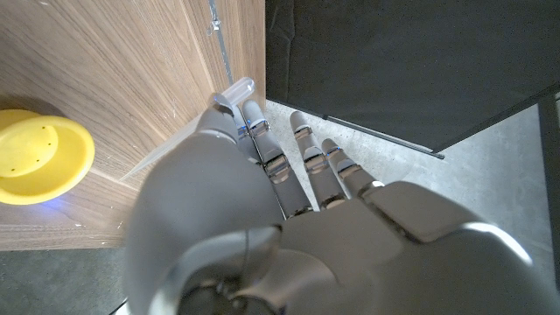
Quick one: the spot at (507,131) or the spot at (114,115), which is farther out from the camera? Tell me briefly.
The spot at (507,131).
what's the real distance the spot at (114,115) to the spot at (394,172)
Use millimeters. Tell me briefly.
Straight line: 1088 millimetres.
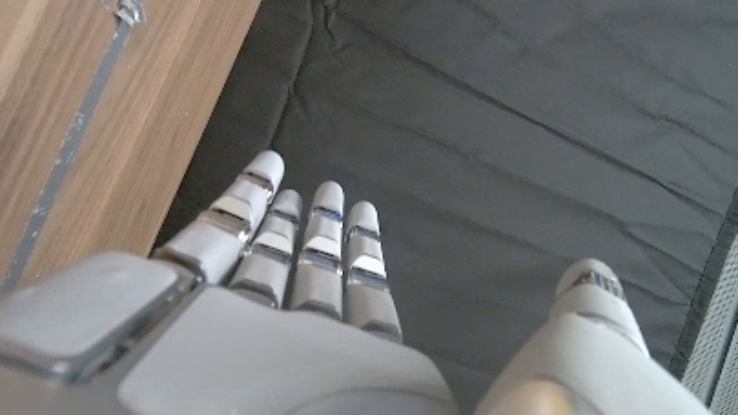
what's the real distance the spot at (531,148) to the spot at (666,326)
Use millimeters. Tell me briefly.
Straight line: 376 millimetres.
